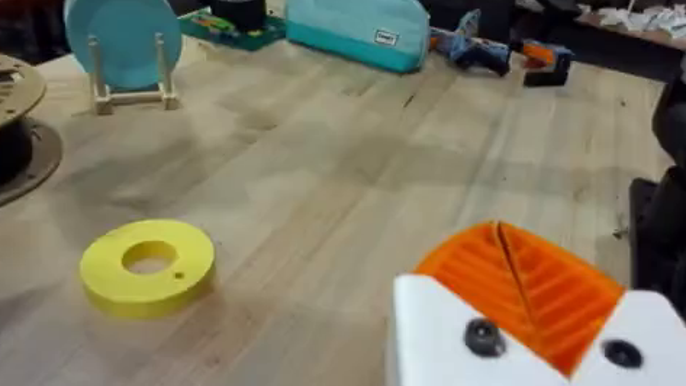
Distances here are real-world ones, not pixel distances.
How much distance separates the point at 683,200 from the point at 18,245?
0.525m

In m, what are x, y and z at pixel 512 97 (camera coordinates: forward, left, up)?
(0.737, -0.239, 0.133)

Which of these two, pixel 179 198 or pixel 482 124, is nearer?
pixel 179 198

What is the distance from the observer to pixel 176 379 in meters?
0.320

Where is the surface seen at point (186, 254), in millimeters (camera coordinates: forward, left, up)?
(390, 114, -45)

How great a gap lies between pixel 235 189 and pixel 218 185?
0.017 meters

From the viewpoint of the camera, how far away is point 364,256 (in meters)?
0.429

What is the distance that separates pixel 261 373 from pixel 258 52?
0.560 meters

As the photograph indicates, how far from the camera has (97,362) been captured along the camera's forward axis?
1.067 feet

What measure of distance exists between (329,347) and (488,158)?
32.3 cm

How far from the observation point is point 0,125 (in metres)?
0.417

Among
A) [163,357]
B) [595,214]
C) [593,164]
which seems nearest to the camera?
[163,357]

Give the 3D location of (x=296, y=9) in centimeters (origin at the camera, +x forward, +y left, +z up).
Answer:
(81.0, 6.9, 27.6)

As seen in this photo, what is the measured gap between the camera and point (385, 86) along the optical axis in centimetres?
72.7

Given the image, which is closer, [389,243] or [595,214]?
[389,243]

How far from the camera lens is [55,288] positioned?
37.4 centimetres

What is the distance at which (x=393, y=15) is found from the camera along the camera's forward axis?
29.93 inches

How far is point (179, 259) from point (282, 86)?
36.3 centimetres

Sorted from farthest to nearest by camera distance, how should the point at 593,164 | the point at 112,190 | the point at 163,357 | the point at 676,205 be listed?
the point at 593,164, the point at 112,190, the point at 676,205, the point at 163,357

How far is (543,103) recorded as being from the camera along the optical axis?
732mm

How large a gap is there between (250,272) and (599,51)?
1.681 meters

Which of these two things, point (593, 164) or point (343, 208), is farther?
point (593, 164)

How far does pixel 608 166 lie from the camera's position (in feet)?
1.959
